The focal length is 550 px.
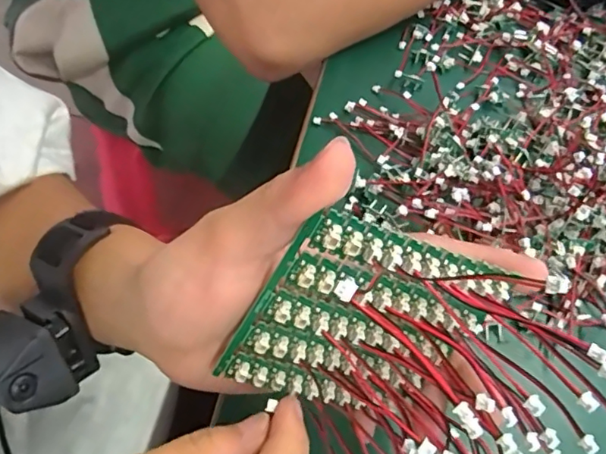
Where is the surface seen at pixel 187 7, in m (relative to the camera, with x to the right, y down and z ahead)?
(-0.121, -0.230, 0.573)

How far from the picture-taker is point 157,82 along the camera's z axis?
59.3 centimetres

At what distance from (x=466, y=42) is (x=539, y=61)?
0.174 ft

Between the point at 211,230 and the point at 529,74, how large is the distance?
30.6 centimetres

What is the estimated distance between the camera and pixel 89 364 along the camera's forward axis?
0.26 meters

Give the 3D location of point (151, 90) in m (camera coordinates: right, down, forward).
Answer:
(-0.166, -0.149, 0.597)

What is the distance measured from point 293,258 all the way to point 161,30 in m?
0.49

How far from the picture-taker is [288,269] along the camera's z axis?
181 mm

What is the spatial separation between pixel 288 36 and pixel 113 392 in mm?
280

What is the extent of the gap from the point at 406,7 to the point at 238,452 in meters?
0.32

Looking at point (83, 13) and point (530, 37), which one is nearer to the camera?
point (530, 37)

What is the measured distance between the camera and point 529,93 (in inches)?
14.97

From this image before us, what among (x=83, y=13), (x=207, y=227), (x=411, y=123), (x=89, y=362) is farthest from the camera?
(x=83, y=13)

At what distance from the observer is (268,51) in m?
0.37

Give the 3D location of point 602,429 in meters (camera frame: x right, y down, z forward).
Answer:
(0.151, 0.102, 0.281)

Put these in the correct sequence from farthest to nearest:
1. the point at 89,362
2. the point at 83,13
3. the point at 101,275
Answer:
the point at 83,13 > the point at 89,362 > the point at 101,275

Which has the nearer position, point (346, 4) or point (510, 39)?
point (346, 4)

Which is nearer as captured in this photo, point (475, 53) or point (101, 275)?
point (101, 275)

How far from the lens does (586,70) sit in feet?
1.28

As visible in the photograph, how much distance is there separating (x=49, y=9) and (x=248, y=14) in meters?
0.34

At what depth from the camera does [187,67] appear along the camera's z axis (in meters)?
0.57

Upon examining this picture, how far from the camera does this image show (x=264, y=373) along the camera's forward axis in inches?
8.30

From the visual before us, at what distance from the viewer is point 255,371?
0.21m
